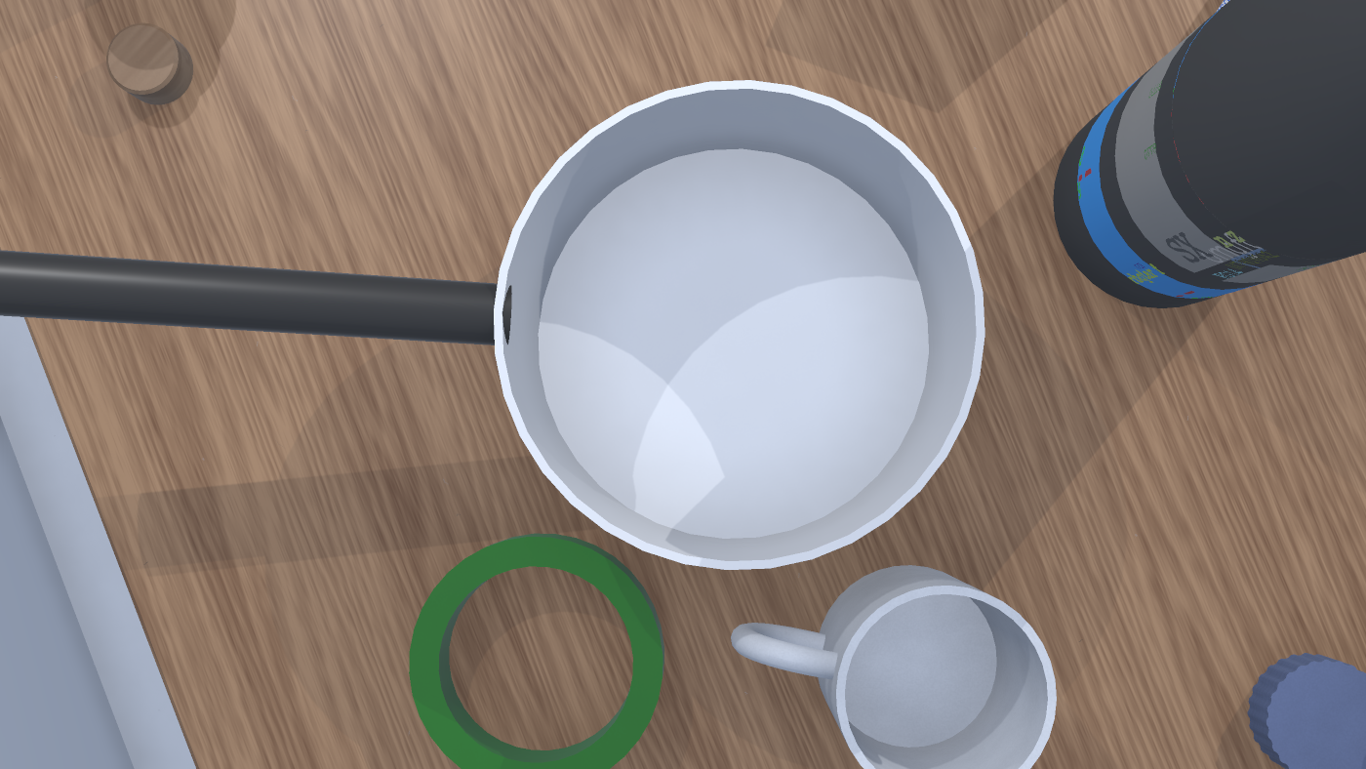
> Depth reading at the cylinder near column 149, row 63? No need to be exact.
Roughly 600 mm.
> How far is the pot near column 667, row 321 away from the spot at column 663, row 460? No need to be exact.
Approximately 56 mm.
> Between the mug near column 922, row 672 and the cylinder near column 149, row 63, what's the distance? No need to be exact.
Around 395 mm, point to point.
> the camera and the spot at column 54, row 198 less than 1000 mm apart? Write 1 for yes and 0 for no.
1
